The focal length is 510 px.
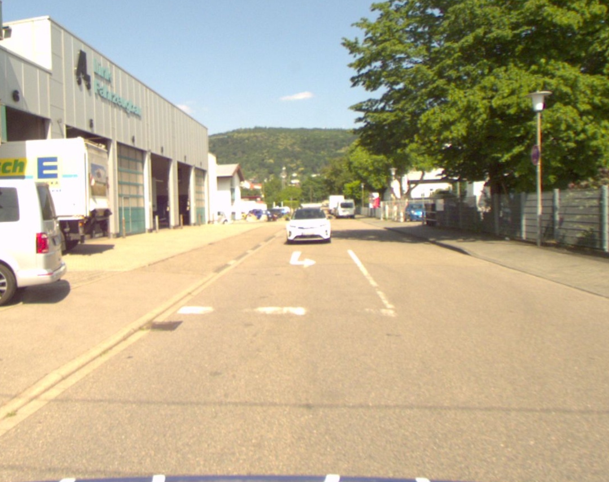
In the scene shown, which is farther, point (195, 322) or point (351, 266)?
point (351, 266)

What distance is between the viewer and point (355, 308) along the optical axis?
897cm

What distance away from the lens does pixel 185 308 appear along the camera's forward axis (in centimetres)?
891

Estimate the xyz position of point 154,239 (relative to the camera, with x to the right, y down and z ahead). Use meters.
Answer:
(-7.45, -0.06, 24.35)

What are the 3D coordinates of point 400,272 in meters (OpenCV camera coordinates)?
(2.05, 0.74, 13.50)

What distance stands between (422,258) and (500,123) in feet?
21.0

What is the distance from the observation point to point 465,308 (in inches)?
367

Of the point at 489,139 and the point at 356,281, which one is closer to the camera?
the point at 356,281

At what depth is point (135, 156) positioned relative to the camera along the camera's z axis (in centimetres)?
2636

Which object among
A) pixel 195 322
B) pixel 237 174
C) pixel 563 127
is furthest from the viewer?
pixel 237 174

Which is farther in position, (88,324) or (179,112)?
(179,112)

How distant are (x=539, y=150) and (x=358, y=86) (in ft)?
25.9

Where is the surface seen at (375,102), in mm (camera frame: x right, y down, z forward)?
(2530, -5664, 22405)

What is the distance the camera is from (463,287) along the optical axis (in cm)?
1124

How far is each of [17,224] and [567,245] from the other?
14.6 metres

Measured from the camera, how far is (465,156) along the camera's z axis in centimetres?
2067

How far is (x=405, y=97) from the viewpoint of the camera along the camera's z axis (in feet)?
75.0

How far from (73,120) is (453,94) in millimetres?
13817

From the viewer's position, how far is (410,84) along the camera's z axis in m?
21.0

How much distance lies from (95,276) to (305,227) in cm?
1192

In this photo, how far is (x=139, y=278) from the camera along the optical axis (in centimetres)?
1127

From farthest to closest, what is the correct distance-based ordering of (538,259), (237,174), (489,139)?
(237,174), (489,139), (538,259)

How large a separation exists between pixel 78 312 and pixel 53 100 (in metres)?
12.7
